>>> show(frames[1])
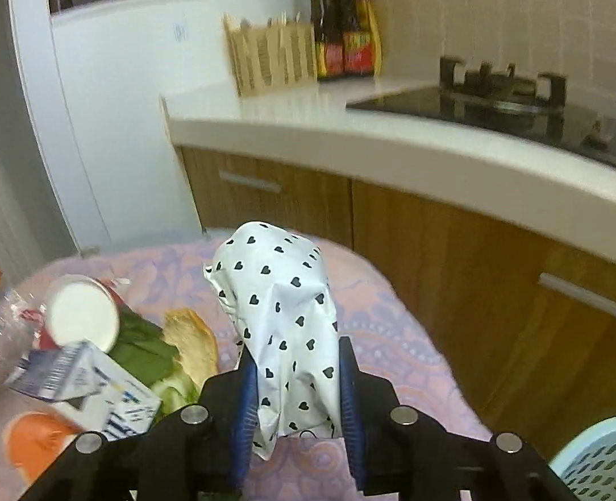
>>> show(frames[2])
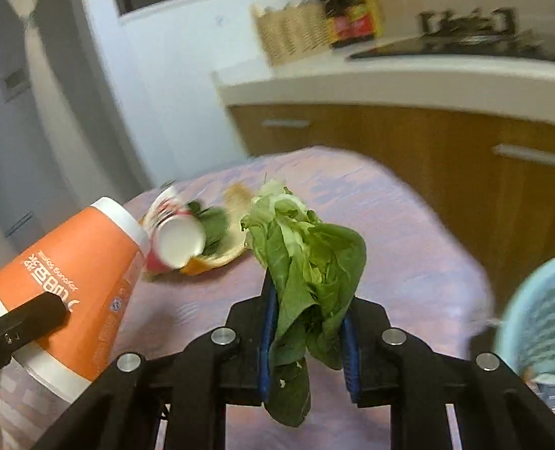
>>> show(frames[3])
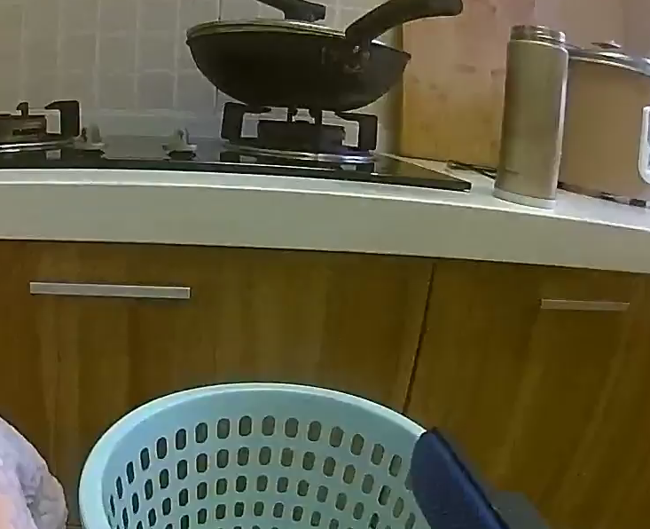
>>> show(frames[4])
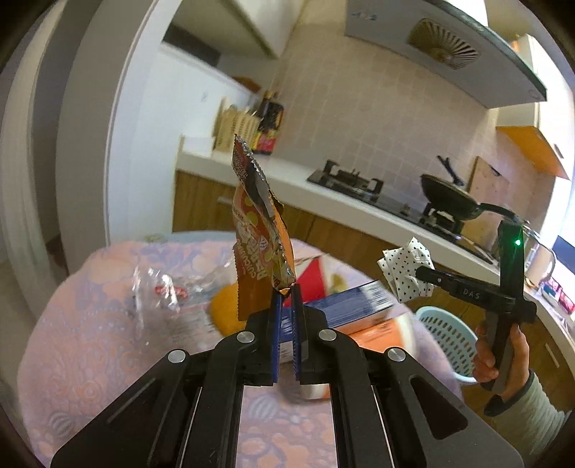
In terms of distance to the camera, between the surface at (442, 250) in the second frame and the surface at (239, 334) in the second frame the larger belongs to the surface at (442, 250) in the second frame.
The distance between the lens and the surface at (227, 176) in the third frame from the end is 47.0 centimetres.
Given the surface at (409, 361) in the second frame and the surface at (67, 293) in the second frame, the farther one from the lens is the surface at (67, 293) in the second frame.
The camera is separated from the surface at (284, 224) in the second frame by 11.9 centimetres.
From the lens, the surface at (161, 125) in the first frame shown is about 58.2 centimetres away.
